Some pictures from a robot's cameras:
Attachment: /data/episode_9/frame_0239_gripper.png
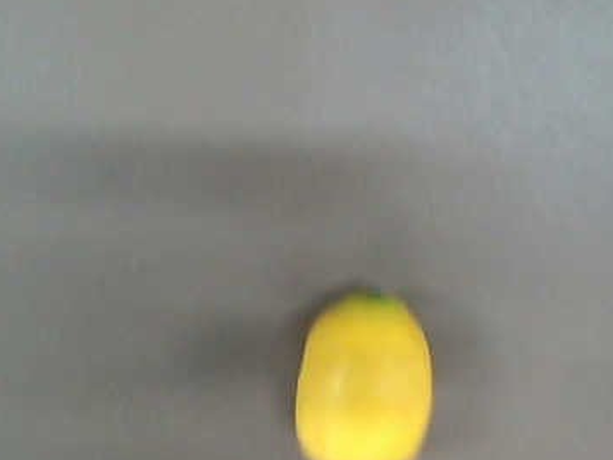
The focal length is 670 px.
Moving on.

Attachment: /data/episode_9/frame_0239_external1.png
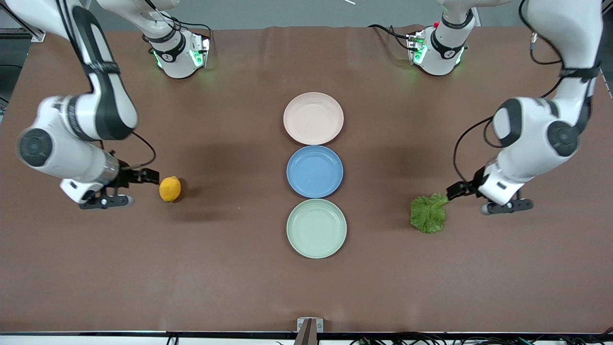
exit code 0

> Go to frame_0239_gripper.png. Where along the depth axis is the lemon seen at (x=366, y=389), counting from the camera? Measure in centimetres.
27.1 centimetres
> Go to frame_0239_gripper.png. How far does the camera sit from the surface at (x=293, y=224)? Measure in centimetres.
32.8 centimetres
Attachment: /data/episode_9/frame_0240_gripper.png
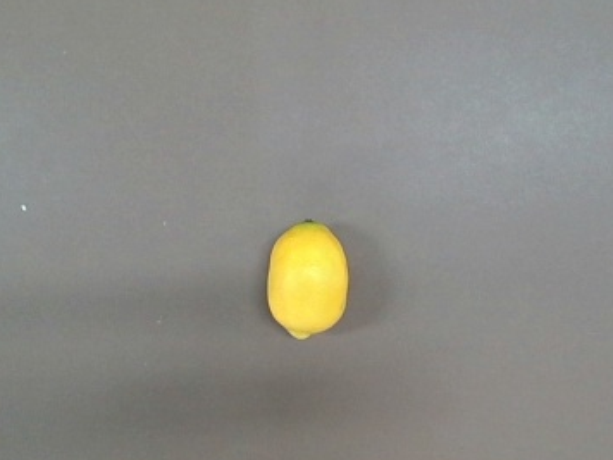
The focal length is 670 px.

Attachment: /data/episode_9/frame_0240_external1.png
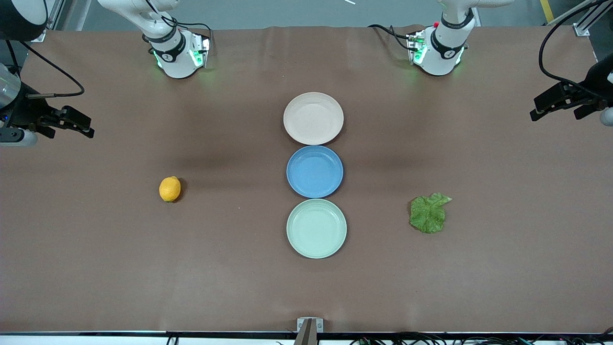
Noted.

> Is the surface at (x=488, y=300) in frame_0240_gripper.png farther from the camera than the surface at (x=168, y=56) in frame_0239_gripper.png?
yep
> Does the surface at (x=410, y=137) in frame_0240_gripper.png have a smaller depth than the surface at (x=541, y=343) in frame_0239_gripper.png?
nope
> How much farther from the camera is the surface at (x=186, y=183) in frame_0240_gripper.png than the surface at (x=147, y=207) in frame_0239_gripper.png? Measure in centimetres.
22.3 centimetres
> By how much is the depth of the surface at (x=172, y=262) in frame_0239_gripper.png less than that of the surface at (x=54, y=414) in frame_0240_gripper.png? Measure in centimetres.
24.9 centimetres
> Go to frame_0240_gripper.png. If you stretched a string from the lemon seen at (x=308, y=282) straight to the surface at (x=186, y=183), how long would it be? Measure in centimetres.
14.4 centimetres
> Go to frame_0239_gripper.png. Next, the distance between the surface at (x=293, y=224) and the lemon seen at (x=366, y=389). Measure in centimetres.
9.4 centimetres
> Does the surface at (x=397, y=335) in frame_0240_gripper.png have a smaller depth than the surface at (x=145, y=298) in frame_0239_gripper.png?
nope
